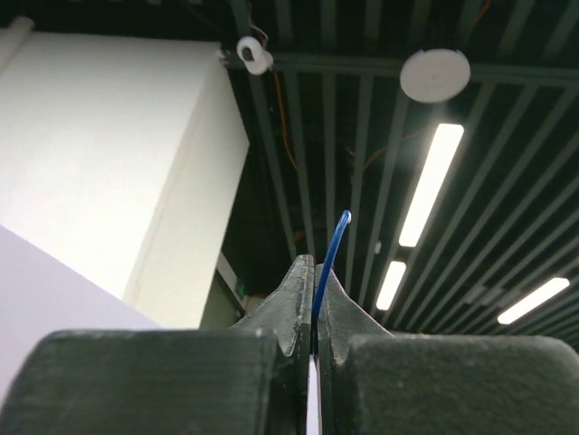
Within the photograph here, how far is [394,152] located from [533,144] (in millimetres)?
626

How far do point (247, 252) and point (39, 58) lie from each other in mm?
2116

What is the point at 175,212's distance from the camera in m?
1.233

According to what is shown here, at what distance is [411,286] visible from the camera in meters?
3.272

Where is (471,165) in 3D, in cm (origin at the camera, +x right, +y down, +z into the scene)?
(93.7, -26.7, 194.2)

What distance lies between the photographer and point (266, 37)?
58.02 inches

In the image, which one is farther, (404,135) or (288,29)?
(404,135)

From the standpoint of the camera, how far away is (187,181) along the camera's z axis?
1.310m

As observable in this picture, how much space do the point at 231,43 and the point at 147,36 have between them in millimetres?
313

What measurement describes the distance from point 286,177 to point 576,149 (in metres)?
1.491

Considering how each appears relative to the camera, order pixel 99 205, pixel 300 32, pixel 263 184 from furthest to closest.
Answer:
pixel 263 184, pixel 300 32, pixel 99 205

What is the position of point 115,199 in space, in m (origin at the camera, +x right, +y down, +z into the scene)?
(-0.486, -0.049, 1.128)

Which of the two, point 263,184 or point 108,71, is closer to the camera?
point 108,71

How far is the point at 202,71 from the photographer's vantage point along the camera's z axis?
55.27 inches

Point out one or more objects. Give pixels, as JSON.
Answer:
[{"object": "thin blue cable", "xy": [330, 249]}]

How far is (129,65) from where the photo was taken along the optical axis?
1415 mm

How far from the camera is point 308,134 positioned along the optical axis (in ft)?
6.586

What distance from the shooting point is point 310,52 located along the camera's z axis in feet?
4.978
